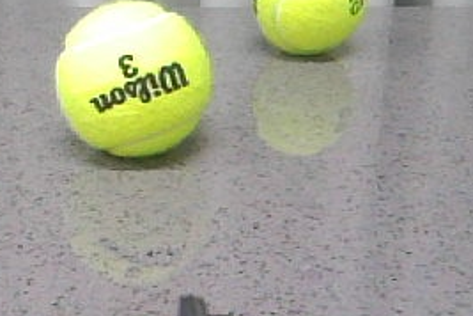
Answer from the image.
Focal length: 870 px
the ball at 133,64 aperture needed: 6.3 cm.
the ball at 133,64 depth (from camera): 34.9 cm.
